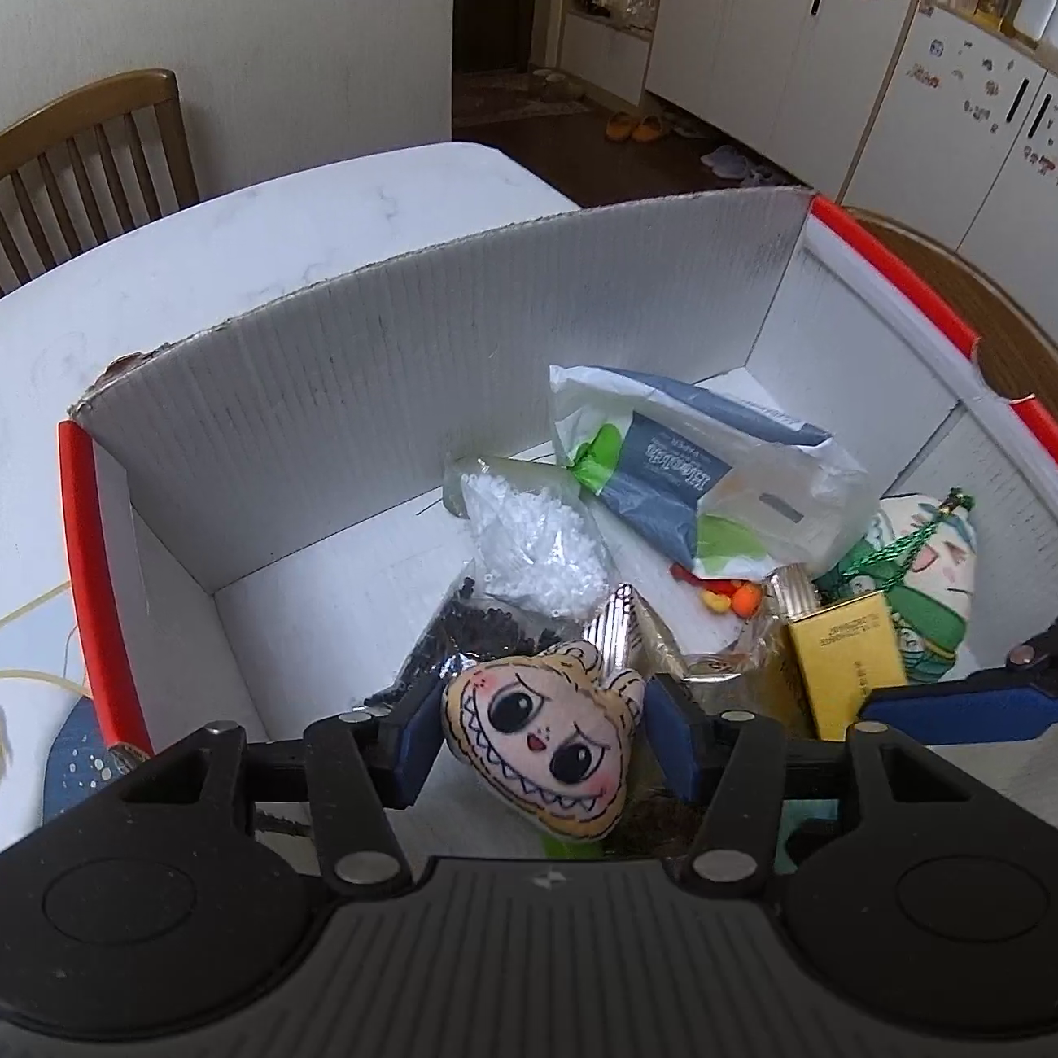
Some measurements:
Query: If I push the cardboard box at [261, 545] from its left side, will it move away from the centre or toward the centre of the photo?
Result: Toward the centre
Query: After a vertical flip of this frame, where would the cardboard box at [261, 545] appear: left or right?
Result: Left
